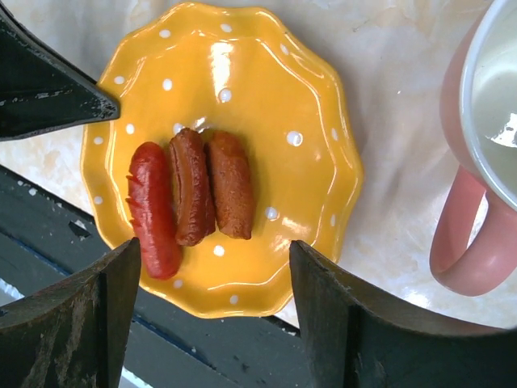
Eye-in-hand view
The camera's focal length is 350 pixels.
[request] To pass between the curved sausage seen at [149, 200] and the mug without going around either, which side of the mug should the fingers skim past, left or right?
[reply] left
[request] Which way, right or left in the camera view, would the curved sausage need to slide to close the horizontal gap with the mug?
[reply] right
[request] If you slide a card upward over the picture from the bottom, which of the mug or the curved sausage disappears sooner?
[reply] the curved sausage
